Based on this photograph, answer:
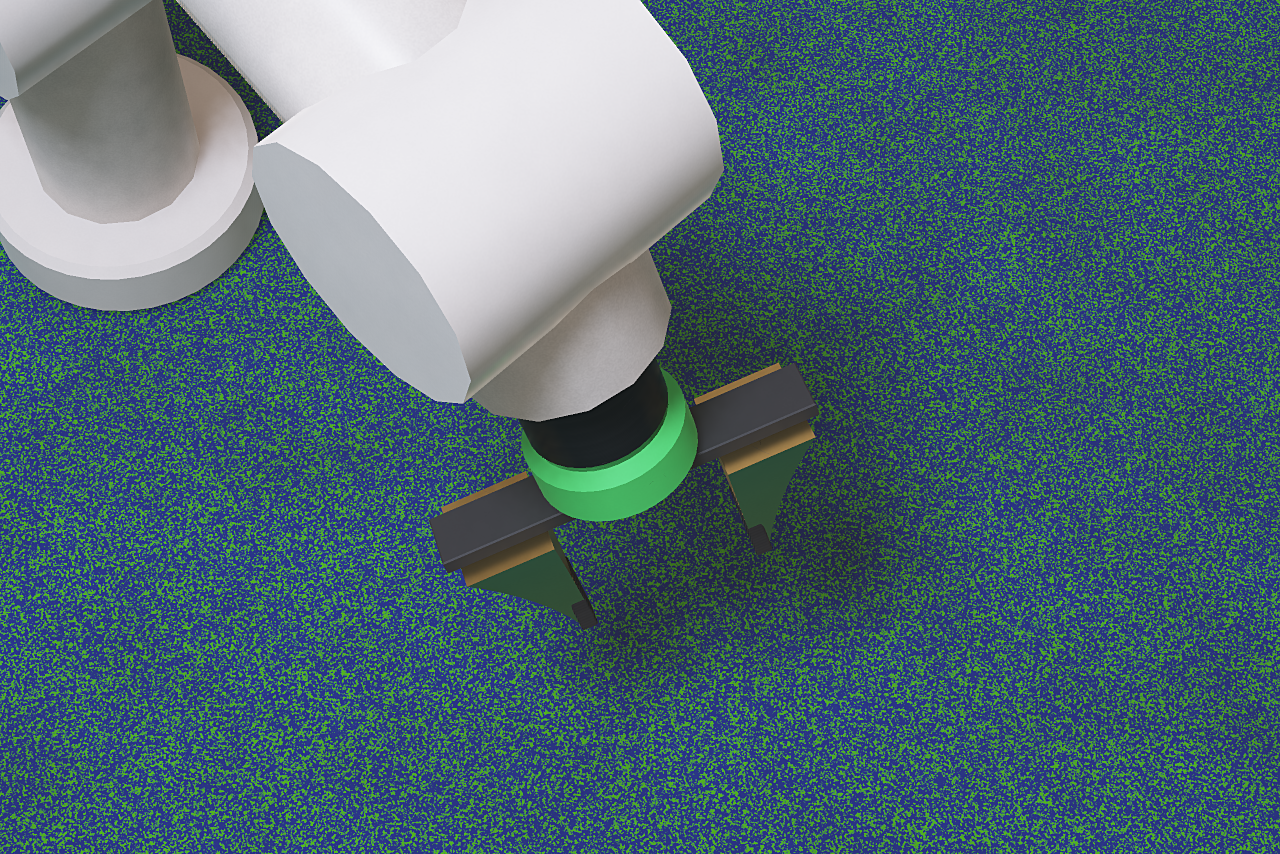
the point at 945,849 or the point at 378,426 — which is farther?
the point at 378,426

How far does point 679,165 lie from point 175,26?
49.7 cm

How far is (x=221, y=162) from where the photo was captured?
100.1cm

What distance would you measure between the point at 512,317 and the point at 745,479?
6.23 inches

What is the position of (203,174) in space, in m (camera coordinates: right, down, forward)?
(-0.188, -0.109, 0.998)

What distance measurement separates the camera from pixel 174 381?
0.992m

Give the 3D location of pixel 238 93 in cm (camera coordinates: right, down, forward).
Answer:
(-18.4, -15.3, 105.9)

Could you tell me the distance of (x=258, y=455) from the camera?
0.978 meters

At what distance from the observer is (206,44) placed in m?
1.071

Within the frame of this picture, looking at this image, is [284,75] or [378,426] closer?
[284,75]

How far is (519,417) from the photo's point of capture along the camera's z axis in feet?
2.281

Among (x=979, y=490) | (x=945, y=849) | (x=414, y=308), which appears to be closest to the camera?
(x=414, y=308)

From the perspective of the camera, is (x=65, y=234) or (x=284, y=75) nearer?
(x=284, y=75)

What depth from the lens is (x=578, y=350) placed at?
0.673 meters

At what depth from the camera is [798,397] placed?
29.86 inches

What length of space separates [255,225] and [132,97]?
116 millimetres

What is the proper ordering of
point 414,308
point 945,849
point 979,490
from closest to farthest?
point 414,308 → point 945,849 → point 979,490

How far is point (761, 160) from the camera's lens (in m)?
1.051

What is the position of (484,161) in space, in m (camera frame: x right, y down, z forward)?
(-0.041, -0.071, 0.615)

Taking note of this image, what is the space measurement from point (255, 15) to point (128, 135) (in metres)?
0.308

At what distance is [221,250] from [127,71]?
0.117 metres

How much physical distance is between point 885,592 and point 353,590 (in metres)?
0.219

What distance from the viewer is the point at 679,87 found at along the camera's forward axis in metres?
0.639
